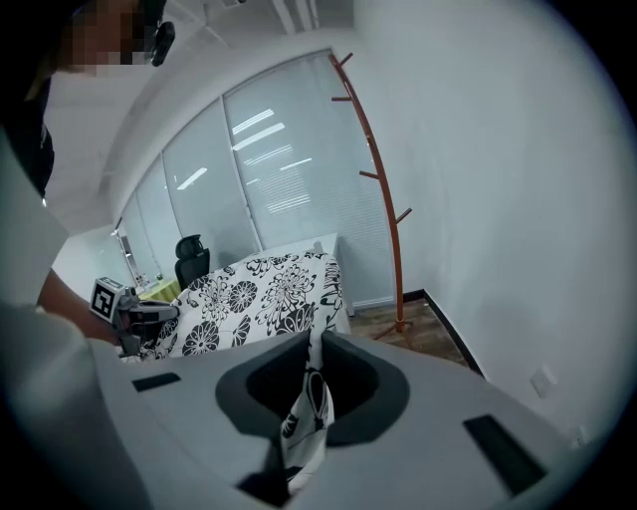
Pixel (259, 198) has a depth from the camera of 123.9 centimeters.
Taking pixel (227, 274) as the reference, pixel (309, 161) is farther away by 75.5 centimeters.
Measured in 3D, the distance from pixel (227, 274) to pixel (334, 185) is 102.7 centimeters.
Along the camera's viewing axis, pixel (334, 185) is 110.0 centimeters out.
